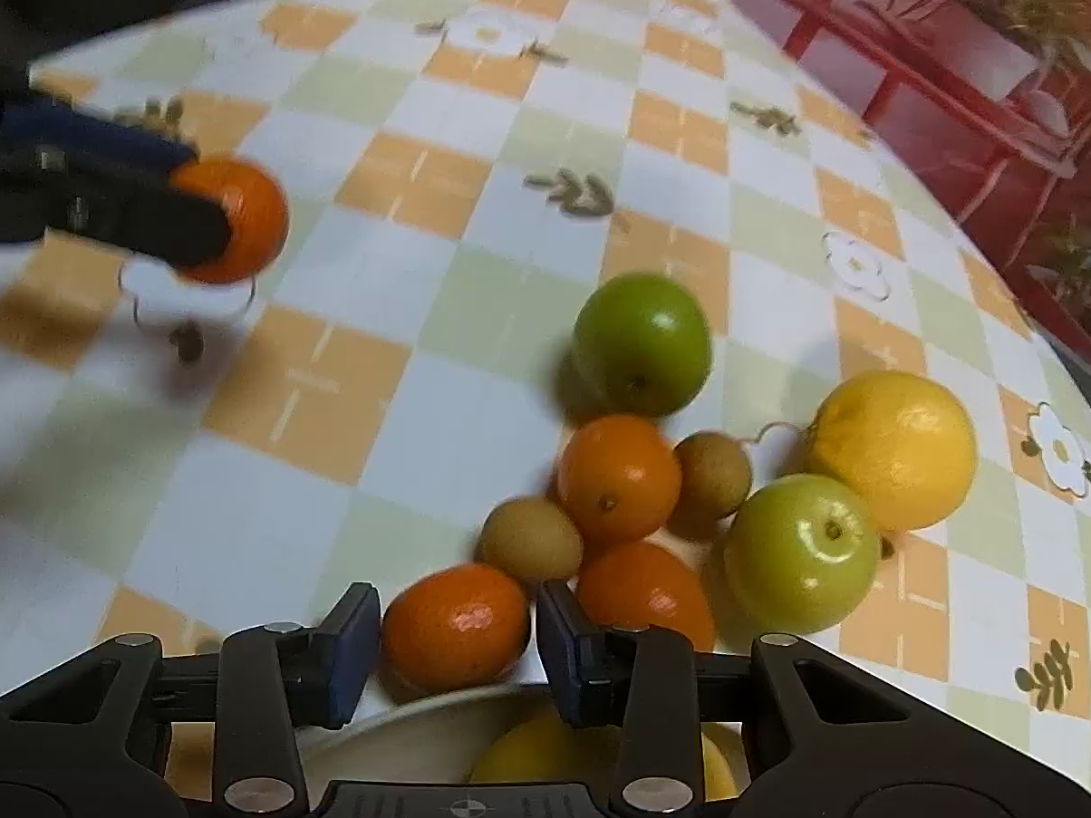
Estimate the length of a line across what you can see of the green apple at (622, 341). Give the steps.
Actual size ≈ 4.4 cm
Edges: (571, 336), (712, 352)
Size in pixels = √((712 − 571)² + (352 − 336)²) = 142 px
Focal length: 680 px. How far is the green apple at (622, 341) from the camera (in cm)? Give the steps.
Distance from the camera = focal length × actual size / size in pixels = 680 × 4.4 / 142 = 21.1 cm
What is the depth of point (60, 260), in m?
0.230
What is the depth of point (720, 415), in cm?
22.9
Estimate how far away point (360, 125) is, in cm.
28.4
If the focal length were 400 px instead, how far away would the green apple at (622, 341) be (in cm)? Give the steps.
Distance from the camera = focal length × actual size / size in pixels = 400 × 4.4 / 142 = 12.4 cm
